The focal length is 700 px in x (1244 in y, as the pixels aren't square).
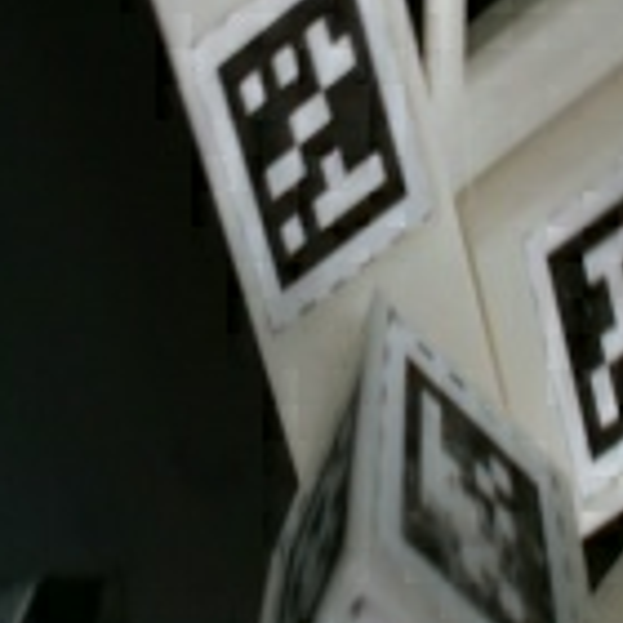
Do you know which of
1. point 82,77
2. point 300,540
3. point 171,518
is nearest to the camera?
point 300,540

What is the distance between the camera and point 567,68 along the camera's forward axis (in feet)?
0.36

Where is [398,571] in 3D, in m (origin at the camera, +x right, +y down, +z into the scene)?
(0.009, 0.015, 0.072)

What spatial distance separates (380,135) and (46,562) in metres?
0.16

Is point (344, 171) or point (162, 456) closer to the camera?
point (344, 171)

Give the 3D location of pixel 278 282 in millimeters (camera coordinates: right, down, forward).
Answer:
(-5, -2, 107)

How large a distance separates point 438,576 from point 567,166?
0.05m

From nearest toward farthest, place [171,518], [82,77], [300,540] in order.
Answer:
[300,540]
[82,77]
[171,518]

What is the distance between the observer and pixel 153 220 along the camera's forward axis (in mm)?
202

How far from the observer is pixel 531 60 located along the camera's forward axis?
109 millimetres

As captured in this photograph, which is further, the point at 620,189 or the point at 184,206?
the point at 184,206

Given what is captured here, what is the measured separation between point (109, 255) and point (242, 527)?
60mm

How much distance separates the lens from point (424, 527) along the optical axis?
0.08 metres

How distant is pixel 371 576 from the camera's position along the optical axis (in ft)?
0.23

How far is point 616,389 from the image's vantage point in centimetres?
11.0

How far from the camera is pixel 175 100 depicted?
0.641 ft

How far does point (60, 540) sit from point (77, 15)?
0.291ft

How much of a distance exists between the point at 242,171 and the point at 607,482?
6.6cm

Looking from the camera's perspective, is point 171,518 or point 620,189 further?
point 171,518

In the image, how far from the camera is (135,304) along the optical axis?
207 mm

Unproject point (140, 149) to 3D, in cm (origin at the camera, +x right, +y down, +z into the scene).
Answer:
(-4.7, -2.5, 19.9)

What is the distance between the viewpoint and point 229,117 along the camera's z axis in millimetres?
103
